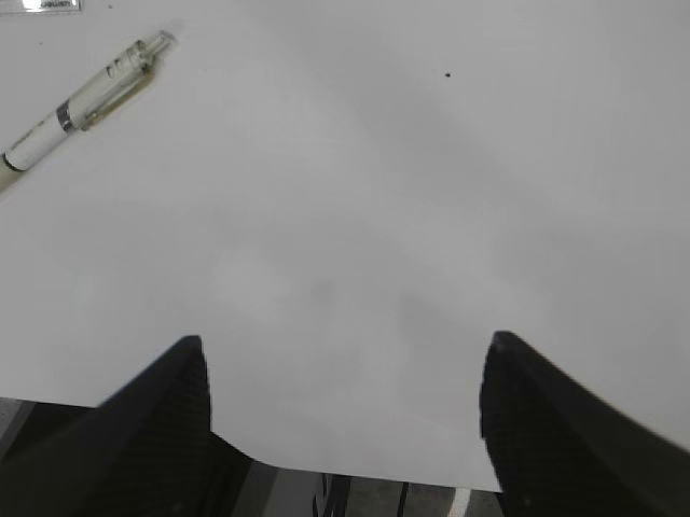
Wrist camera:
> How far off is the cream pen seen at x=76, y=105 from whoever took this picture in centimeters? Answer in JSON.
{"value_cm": 23.9}
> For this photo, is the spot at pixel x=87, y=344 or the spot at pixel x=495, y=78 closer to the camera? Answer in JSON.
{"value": "spot at pixel x=495, y=78"}
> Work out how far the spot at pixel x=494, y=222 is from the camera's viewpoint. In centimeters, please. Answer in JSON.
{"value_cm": 24.8}
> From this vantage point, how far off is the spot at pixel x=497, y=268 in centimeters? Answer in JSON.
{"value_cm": 25.4}
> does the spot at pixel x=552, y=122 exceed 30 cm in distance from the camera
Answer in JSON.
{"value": false}
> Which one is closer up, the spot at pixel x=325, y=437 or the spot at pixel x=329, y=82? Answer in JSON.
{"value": "spot at pixel x=329, y=82"}
